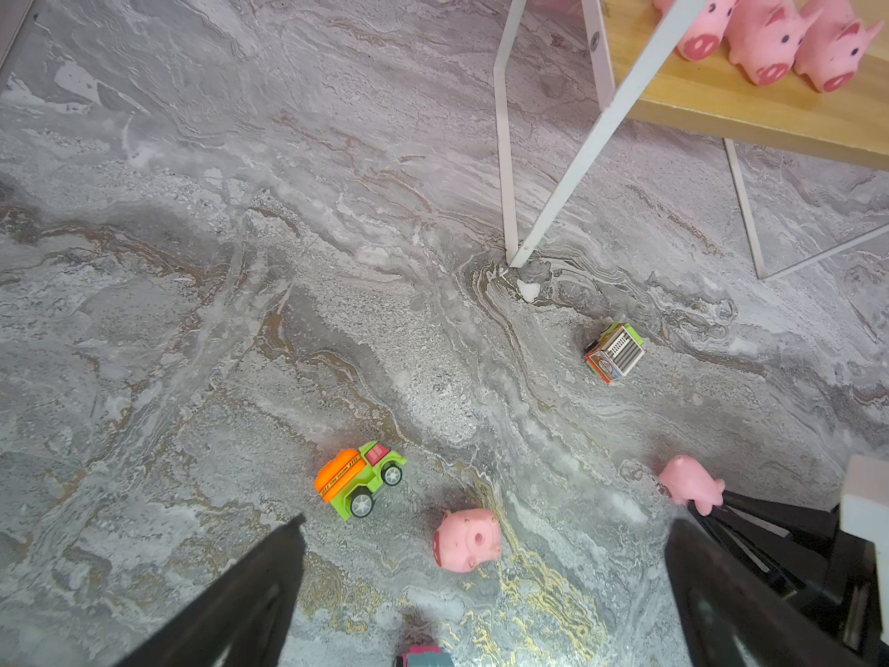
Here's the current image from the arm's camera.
For a straight-on approach to the pig at (835, 45), shift the end effector 18.8 cm right and 12.4 cm up.
Measured sideways from the fingers, the position of the orange truck at (353, 476) is 7.9 cm left.
The fingertips would draw level with the orange truck at (353, 476) after a forward move of 10.0 cm.
